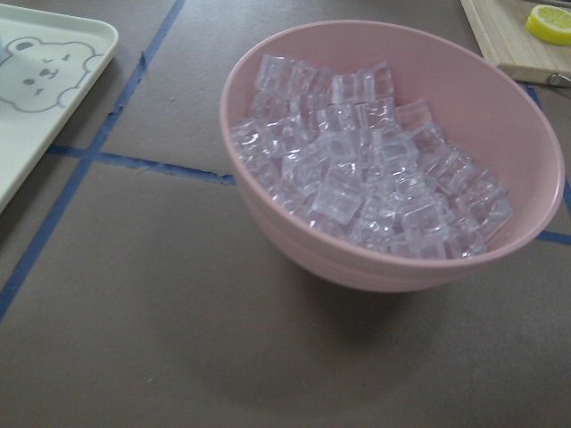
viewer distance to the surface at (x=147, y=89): 38 cm.
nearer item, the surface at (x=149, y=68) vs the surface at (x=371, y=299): The surface at (x=371, y=299).
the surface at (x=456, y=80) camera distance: 30 cm.
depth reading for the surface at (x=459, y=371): 26 cm.
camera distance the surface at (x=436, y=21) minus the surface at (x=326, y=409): 27 cm.
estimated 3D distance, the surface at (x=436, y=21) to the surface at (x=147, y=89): 36 cm.
